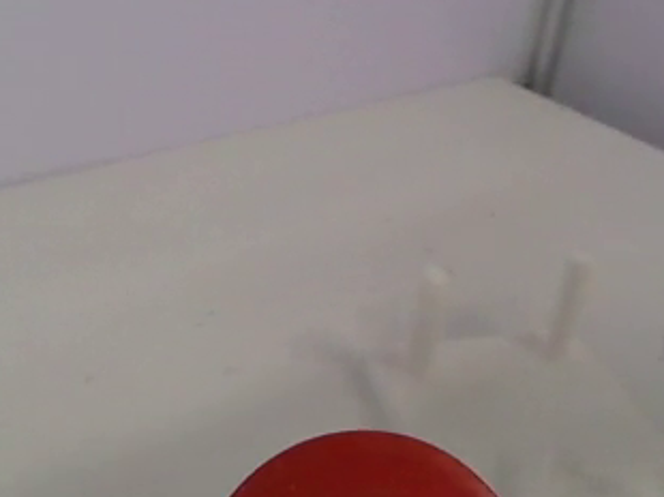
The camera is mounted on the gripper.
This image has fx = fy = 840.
What's the camera's distance to the surface at (x=532, y=448), in meters? -> 0.380 m
What's the camera's distance to the surface at (x=285, y=425), in meters? -> 0.387 m
What's the camera's distance to the surface at (x=551, y=136), in meters? -> 0.707 m
What's the camera's distance to the surface at (x=204, y=384), in meters? -> 0.406 m
What's the camera's distance to the surface at (x=579, y=217), in meters? -> 0.590 m
